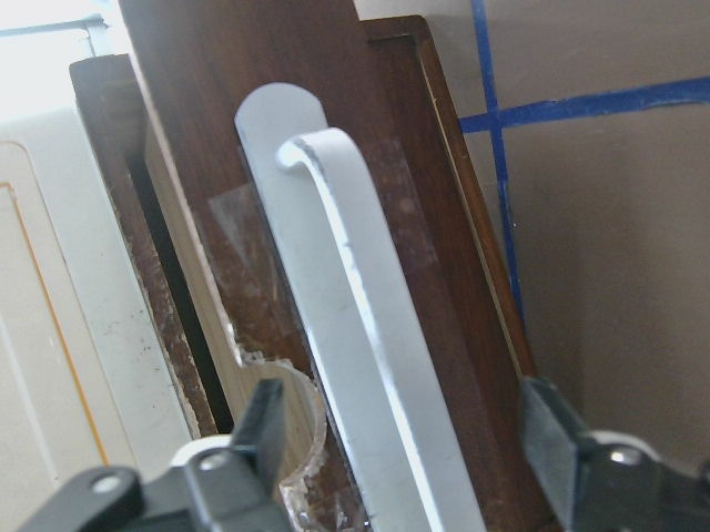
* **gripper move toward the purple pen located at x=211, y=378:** not in frame
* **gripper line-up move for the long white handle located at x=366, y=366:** 1 cm left, 1 cm up
